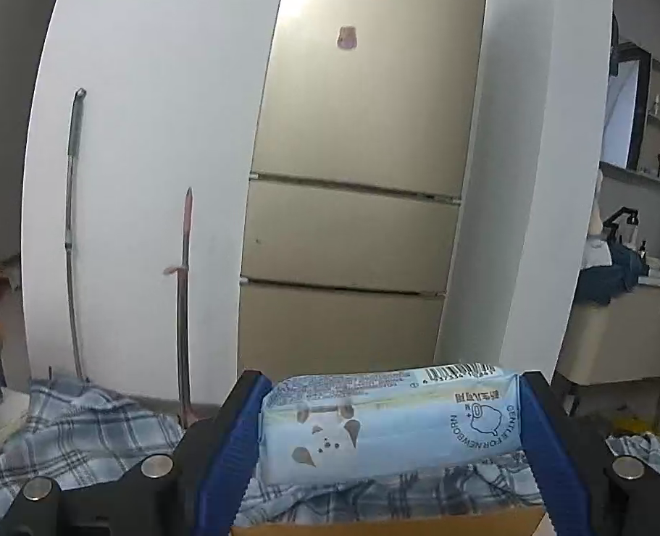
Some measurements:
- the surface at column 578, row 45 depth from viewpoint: 1.09 metres
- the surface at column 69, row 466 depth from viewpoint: 0.27 metres
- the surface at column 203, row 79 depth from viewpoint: 1.39 metres
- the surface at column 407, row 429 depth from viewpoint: 0.10 metres
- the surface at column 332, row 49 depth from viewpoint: 0.95 metres
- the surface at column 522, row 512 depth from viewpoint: 0.27 metres
